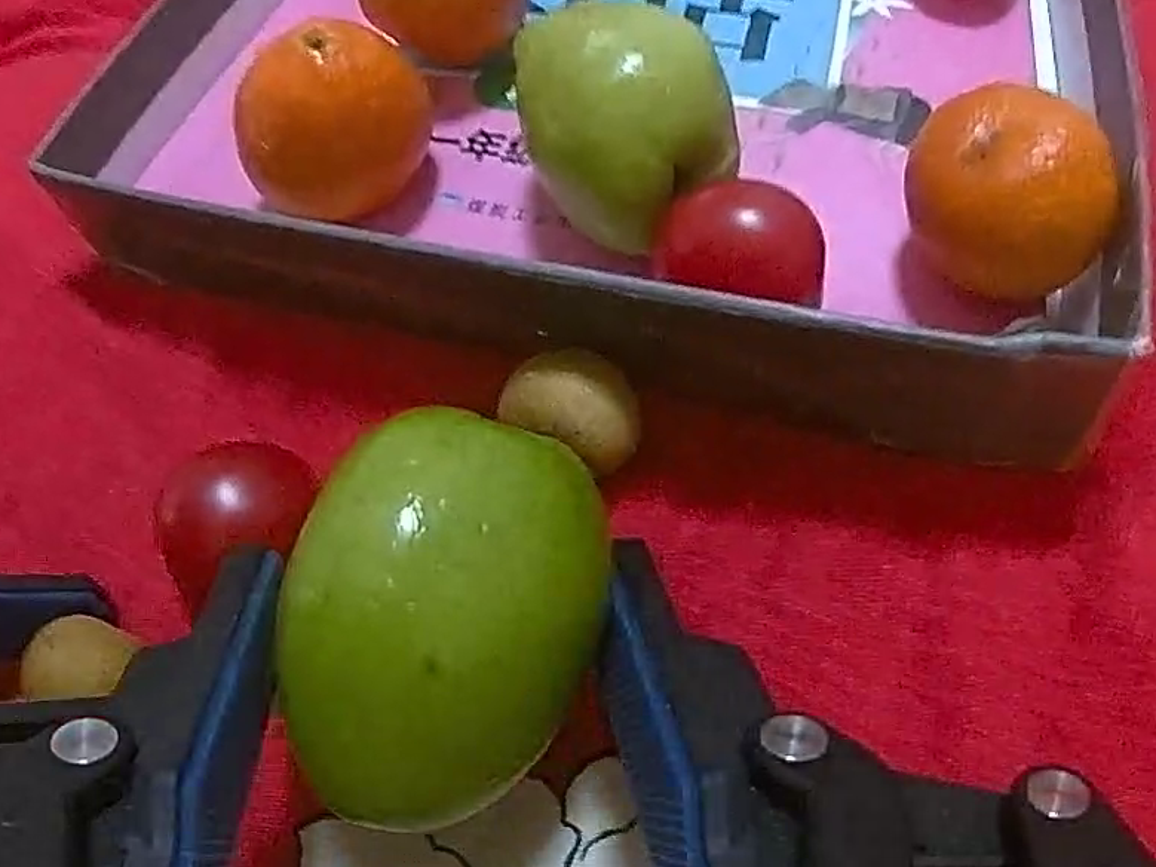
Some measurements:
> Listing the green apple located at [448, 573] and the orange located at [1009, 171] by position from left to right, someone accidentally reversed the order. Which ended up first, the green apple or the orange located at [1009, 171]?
the orange
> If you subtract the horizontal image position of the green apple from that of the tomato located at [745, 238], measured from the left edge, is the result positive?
yes
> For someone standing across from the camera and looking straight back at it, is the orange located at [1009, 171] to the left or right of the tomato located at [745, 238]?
left
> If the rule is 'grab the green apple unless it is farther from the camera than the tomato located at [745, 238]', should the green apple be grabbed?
yes
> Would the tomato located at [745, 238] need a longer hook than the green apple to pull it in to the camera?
yes
